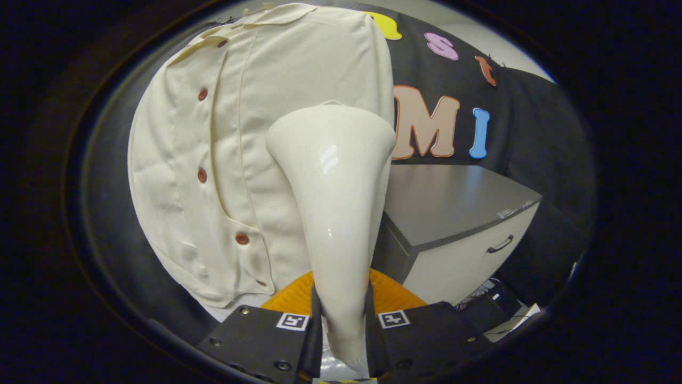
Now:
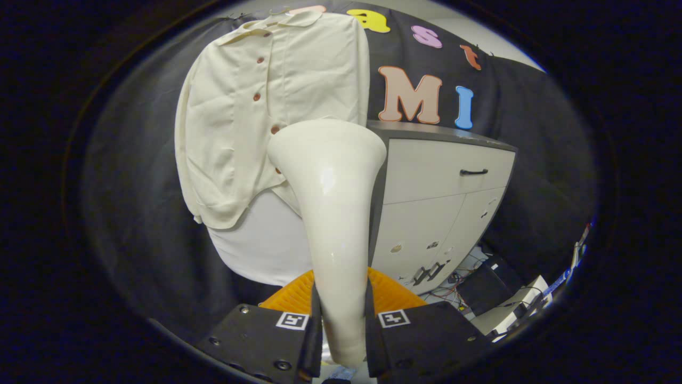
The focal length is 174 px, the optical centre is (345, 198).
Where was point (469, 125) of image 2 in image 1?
[483, 153]
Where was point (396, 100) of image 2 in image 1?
[409, 131]
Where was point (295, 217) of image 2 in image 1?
hidden
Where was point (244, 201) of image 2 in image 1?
[227, 297]
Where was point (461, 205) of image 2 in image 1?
[474, 273]
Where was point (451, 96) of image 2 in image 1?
[467, 121]
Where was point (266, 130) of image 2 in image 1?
[226, 233]
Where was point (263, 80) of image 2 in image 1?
[206, 142]
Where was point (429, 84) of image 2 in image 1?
[447, 107]
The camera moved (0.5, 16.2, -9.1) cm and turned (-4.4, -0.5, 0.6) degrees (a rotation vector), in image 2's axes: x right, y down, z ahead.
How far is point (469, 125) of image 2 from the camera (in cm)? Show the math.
In image 1: (483, 153)
Lens distortion: too large to triangulate
Estimated depth ≈ 72.4 cm
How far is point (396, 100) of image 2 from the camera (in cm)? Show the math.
In image 1: (409, 131)
Lens distortion: too large to triangulate
Estimated depth ≈ 60.0 cm
